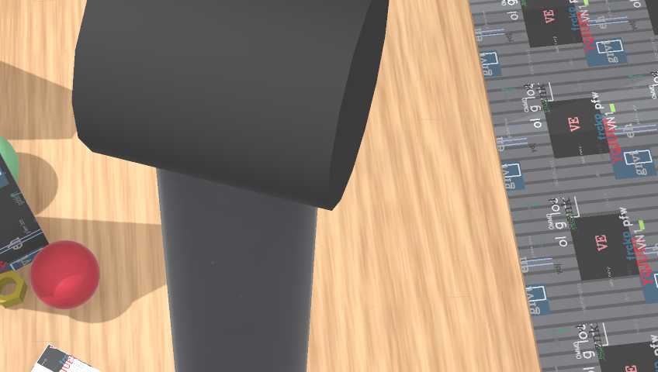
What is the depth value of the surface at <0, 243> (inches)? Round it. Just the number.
39

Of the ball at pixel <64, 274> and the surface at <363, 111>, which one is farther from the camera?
ball at pixel <64, 274>

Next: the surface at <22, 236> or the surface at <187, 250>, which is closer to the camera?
surface at <187, 250>

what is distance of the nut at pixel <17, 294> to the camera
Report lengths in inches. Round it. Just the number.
40

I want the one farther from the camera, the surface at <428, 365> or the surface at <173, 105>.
surface at <428, 365>

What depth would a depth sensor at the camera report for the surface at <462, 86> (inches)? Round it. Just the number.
43

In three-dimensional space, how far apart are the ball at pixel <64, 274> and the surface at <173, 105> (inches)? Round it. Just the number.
21

